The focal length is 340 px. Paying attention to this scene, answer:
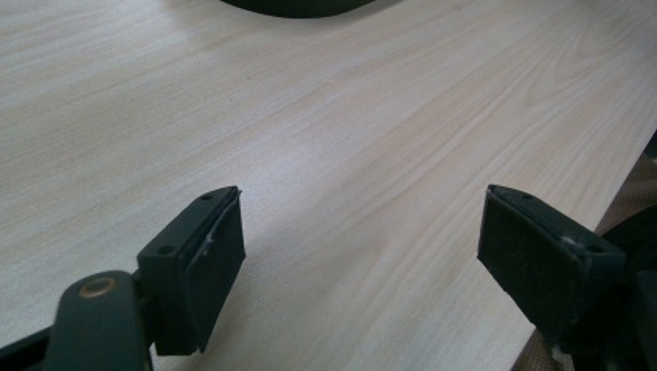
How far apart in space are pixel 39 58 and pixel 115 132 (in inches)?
1.77

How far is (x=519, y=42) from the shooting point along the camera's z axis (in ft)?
0.76

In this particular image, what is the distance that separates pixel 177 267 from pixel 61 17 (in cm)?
14.8

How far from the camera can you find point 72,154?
0.12 metres

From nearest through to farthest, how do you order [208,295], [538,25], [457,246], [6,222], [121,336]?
[121,336]
[208,295]
[6,222]
[457,246]
[538,25]

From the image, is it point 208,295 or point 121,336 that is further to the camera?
point 208,295

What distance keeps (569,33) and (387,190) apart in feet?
0.72

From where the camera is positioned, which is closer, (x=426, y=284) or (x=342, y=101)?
(x=426, y=284)

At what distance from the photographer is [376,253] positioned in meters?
0.14

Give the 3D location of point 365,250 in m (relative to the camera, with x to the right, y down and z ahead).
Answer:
(0.015, 0.027, 0.138)

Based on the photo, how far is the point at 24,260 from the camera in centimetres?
10.6

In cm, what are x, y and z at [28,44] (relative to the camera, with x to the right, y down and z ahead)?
(-12.1, -5.7, 13.5)

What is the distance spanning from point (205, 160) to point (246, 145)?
0.70 inches

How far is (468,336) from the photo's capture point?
0.14m

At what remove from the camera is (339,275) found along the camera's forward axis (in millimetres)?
131

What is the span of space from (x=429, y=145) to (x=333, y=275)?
0.276ft

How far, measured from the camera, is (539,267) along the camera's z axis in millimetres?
74

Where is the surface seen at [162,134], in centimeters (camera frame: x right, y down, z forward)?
(-6.7, -2.1, 13.5)

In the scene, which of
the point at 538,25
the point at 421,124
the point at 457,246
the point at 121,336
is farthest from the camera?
the point at 538,25

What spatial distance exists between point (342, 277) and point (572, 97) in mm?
204

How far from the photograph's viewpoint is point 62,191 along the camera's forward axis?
11.7 cm

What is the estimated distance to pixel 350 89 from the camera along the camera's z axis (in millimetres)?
172
